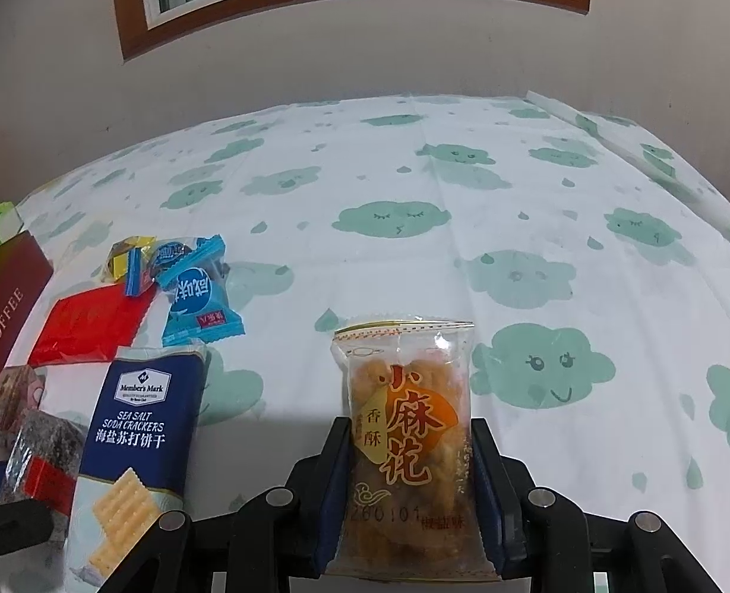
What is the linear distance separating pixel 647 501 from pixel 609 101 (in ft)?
4.19

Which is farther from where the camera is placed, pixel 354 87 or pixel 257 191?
pixel 354 87

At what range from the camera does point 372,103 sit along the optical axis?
0.45m

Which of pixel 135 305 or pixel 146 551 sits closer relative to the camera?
pixel 146 551

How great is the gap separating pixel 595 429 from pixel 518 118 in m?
0.39

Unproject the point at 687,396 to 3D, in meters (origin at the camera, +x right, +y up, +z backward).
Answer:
(0.147, -0.042, -0.115)

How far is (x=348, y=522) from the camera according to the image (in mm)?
94

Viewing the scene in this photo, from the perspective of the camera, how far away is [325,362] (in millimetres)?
154

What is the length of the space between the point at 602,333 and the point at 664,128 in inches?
52.93

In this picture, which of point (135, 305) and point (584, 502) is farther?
point (135, 305)

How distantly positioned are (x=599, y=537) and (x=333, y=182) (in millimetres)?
271

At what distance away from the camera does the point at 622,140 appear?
30.4cm

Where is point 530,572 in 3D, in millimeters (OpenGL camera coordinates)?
(34, -59, -56)

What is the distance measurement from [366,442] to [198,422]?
0.08m

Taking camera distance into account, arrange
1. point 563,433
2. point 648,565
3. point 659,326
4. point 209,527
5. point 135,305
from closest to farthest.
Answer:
point 648,565, point 209,527, point 563,433, point 659,326, point 135,305

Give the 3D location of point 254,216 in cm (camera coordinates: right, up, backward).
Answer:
(-7.9, 5.7, -24.9)

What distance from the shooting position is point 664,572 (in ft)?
0.12

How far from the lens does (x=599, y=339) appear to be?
0.476 feet

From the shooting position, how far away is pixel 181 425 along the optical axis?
12.2 centimetres

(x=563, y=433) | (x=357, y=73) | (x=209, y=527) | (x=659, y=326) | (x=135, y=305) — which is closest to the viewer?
(x=209, y=527)

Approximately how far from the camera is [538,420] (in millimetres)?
122

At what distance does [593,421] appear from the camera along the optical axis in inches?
4.62

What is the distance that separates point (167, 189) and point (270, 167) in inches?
4.56
